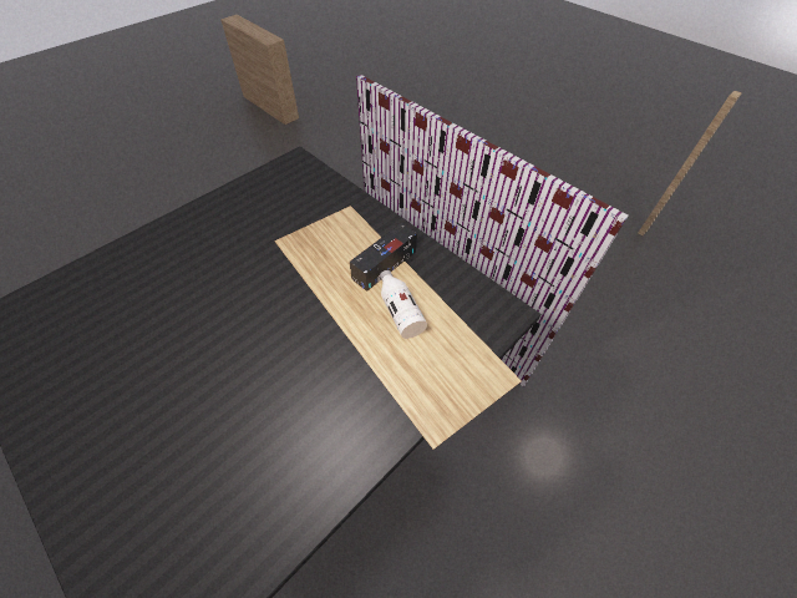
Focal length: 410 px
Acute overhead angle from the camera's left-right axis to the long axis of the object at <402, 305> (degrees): 67
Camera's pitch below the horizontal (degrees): 54
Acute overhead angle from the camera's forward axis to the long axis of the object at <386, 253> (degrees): 42
